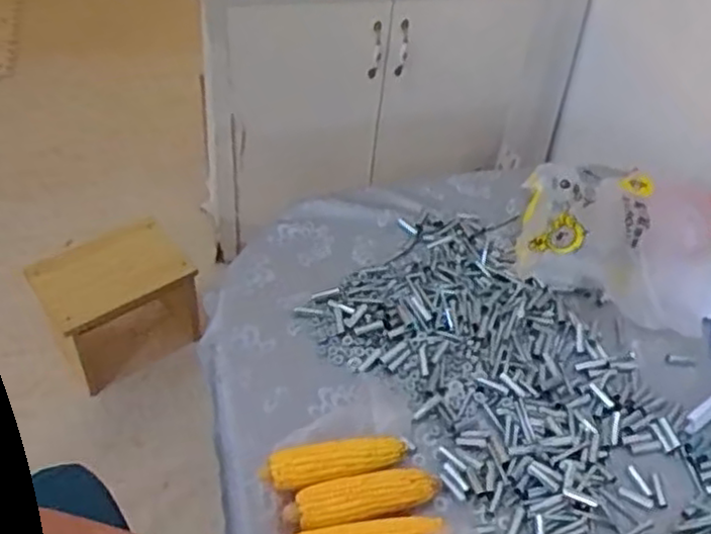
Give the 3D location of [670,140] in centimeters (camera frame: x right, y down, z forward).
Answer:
(66.4, -26.8, 151.3)

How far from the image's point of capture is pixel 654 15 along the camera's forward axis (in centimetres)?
145.3

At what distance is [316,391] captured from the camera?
2.894ft

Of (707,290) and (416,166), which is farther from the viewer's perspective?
(416,166)

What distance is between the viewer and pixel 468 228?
1.086 metres

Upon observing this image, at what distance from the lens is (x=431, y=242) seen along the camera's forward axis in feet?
3.480

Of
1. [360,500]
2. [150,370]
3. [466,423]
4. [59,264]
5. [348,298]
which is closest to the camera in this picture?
[360,500]

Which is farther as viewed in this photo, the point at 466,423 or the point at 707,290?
the point at 707,290

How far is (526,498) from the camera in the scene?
79.6 centimetres

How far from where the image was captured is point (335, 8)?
1.535 meters

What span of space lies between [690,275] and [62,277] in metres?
1.228

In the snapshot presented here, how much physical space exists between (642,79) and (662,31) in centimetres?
10.9

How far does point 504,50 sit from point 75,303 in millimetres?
1123

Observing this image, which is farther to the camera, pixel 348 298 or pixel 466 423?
pixel 348 298

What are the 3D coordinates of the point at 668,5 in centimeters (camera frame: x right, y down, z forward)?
(62.3, -52.0, 142.7)

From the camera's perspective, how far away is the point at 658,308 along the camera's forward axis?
98.5 cm

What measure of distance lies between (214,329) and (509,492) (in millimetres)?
422

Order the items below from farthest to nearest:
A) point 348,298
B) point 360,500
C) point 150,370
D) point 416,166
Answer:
point 416,166, point 150,370, point 348,298, point 360,500

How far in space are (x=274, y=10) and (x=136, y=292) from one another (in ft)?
2.187

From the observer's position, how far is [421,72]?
173.4cm

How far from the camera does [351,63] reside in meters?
1.599

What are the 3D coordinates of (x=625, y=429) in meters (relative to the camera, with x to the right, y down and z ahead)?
(0.329, 0.198, 0.873)

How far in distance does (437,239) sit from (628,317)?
287mm
